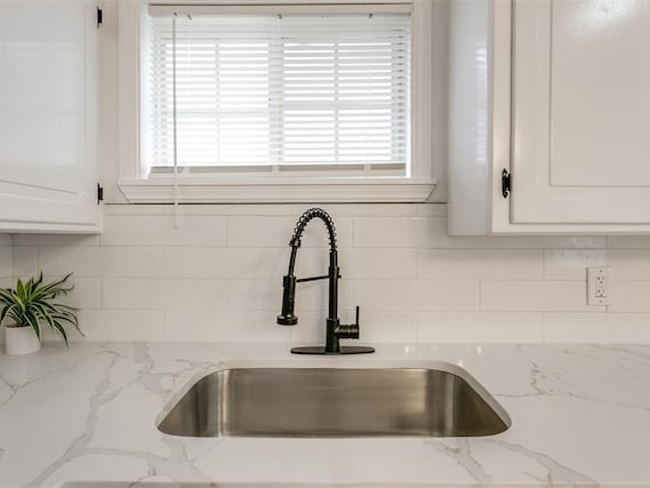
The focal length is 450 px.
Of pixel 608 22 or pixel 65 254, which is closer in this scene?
pixel 608 22

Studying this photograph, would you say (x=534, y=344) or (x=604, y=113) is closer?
(x=604, y=113)

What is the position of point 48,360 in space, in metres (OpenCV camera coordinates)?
(-0.75, 0.32, 1.20)

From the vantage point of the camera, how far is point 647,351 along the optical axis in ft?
4.32

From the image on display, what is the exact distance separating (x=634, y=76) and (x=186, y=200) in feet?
4.05

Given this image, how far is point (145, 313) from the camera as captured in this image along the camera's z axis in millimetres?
1408

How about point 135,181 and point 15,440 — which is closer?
point 15,440

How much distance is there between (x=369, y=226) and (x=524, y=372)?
0.59 m

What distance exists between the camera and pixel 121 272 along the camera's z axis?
55.4 inches

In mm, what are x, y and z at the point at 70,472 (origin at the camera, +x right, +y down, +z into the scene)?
(-363, 325, 630)

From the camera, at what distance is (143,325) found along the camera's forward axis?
4.62ft

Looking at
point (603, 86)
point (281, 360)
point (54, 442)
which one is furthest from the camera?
point (281, 360)

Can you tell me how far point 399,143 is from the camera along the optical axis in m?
1.50

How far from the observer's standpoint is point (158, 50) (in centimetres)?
149

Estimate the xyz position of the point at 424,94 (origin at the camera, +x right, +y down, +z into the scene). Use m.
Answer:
(0.31, -0.47, 1.41)

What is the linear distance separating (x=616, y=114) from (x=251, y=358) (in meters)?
1.10

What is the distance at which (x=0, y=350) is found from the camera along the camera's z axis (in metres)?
1.30

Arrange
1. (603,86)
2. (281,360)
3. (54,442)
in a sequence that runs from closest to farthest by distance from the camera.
(54,442), (603,86), (281,360)

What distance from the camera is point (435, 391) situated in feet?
3.99

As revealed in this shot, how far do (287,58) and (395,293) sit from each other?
0.85m

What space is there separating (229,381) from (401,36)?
121cm

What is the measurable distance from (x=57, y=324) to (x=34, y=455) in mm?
701

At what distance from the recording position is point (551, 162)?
3.44 feet
